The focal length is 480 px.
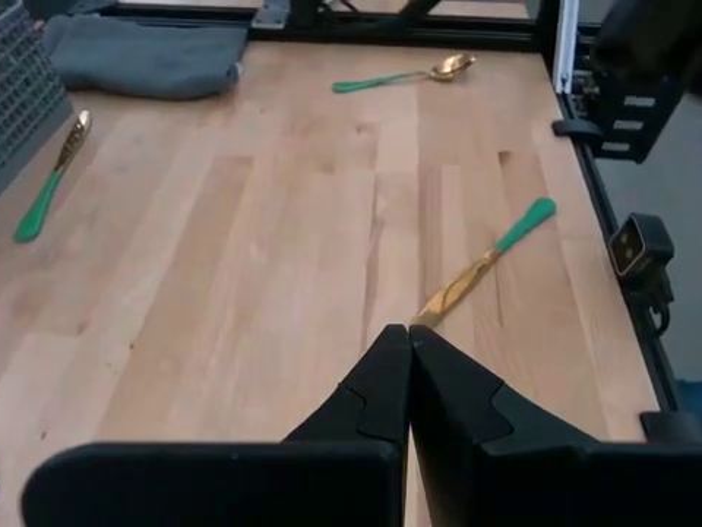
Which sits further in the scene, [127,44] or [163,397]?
[127,44]

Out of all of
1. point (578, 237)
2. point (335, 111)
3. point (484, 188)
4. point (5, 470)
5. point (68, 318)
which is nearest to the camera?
point (5, 470)

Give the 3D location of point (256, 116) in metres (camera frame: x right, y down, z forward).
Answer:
(-0.119, -0.185, 0.601)

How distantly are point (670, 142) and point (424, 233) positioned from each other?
202.4 centimetres

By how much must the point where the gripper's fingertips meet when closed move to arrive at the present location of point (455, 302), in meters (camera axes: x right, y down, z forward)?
(0.080, 0.014, 0.304)

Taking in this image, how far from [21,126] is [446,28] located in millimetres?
595

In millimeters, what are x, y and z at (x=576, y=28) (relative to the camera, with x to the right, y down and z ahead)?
(339, -352, 701)

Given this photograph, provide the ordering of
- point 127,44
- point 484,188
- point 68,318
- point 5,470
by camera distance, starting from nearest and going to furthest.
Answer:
1. point 5,470
2. point 68,318
3. point 484,188
4. point 127,44

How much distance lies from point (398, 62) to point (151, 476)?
2.376 ft

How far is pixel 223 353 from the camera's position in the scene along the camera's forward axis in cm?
38.6

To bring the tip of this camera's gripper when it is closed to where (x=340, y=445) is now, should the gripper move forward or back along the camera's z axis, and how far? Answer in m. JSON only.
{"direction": "back", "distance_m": 0.073}

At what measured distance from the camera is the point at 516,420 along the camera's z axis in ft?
0.206

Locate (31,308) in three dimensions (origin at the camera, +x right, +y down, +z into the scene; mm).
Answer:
(-280, 39, 416)

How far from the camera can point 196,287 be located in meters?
0.429

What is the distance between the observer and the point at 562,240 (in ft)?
1.515

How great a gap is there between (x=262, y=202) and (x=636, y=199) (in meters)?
1.710

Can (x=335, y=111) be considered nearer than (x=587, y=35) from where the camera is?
Yes

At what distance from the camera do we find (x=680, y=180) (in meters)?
1.812

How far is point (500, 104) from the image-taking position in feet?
2.021

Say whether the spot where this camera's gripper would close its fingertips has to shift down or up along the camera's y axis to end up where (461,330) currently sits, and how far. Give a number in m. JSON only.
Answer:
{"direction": "down", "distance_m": 0.036}

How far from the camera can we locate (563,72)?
0.637 metres

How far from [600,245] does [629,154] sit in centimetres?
44.0

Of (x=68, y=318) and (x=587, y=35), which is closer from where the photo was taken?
(x=68, y=318)

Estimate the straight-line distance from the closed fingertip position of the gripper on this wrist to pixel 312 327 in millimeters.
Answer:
297

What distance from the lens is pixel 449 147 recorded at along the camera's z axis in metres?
0.559

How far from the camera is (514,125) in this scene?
1.926 ft

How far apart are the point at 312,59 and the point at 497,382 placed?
0.699 meters
